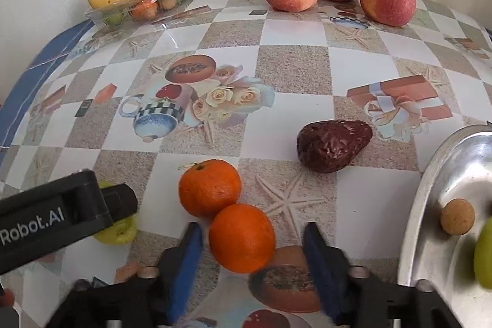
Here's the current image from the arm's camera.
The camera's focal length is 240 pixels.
> If you measured straight from the metal plate located at (440,172) to the wrinkled brown date located at (333,144) with a ruler, what would you get?
7.3 cm
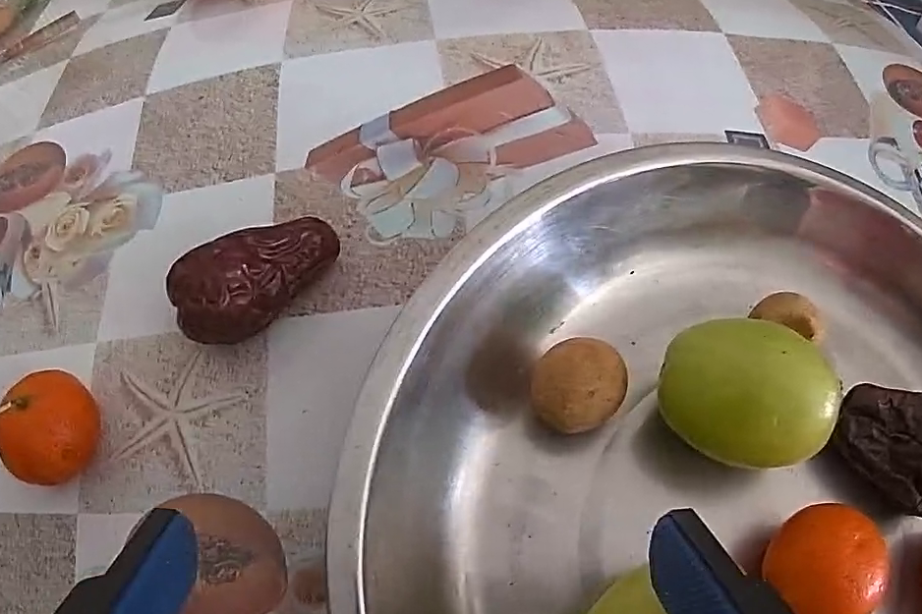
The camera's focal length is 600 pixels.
> If you measured straight from the loose tangerine located at (46,427) to the steel bowl located at (423,383) with a ruler, what would you get?
11.2 cm
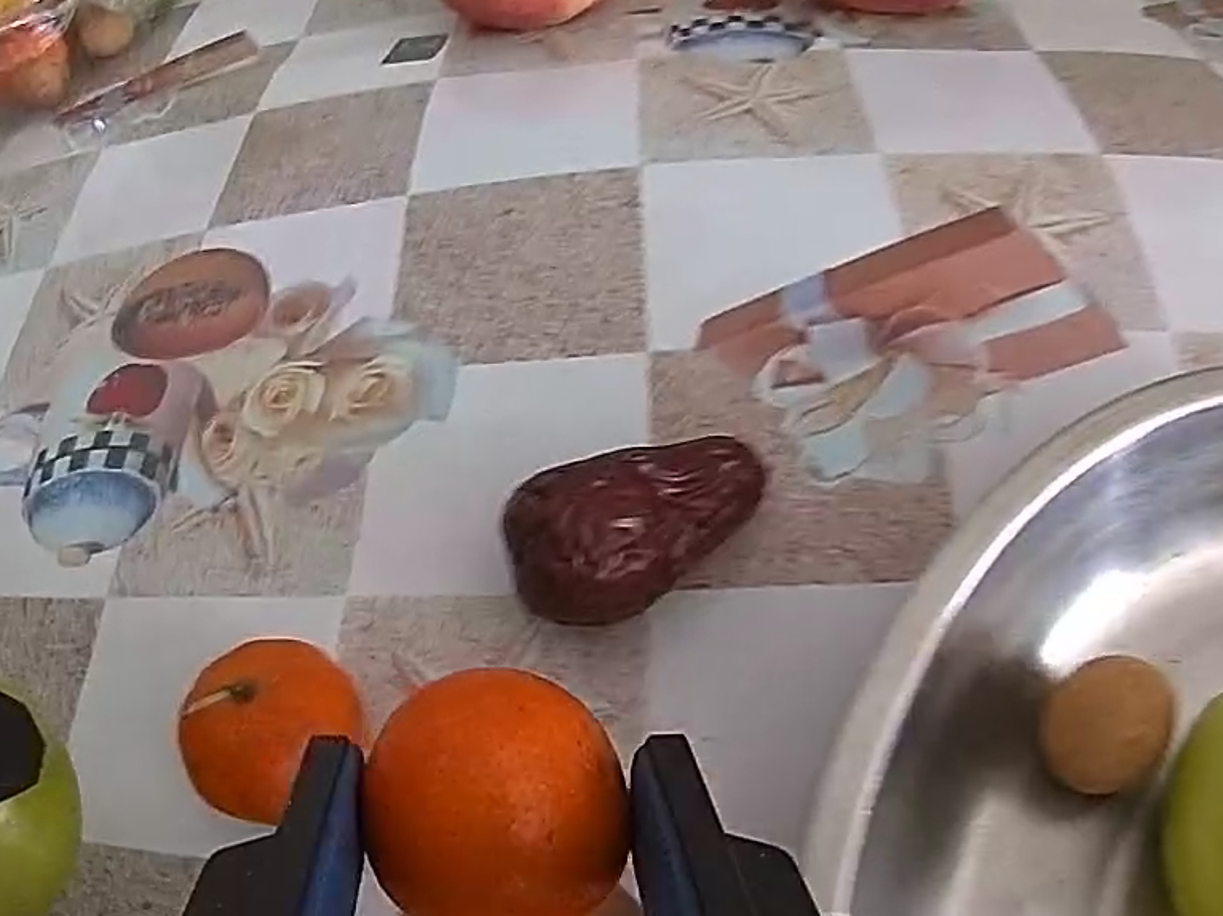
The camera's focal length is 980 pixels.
> If you measured straight from the metal plate located at (1100,517) to the red date located at (629,530) with a ruler, what would you get?
9.3 cm
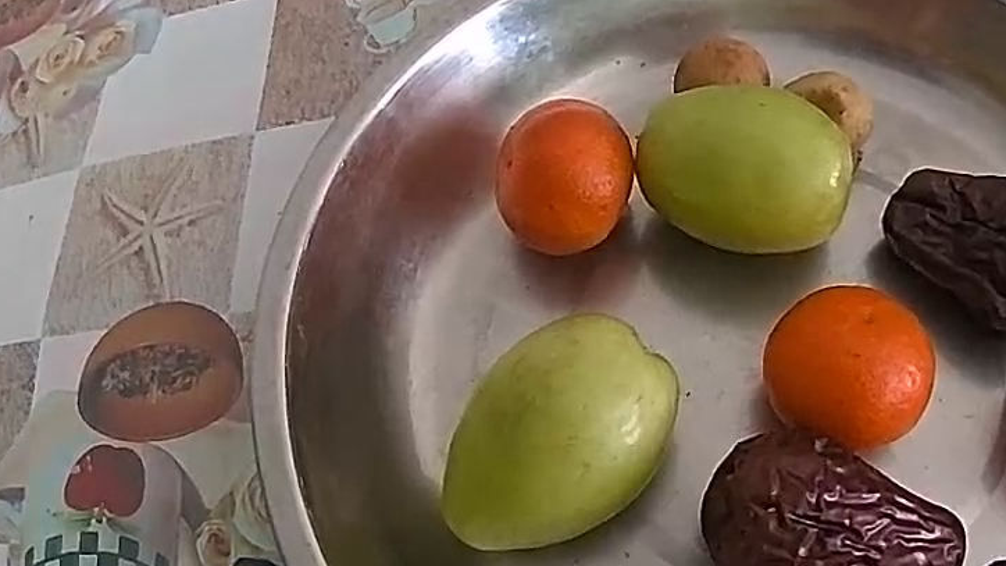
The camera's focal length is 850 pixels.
> If you measured straight from the checkered tablecloth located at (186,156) to the green fruit located at (745,166) with a ruler, what would you get?
16.9 cm
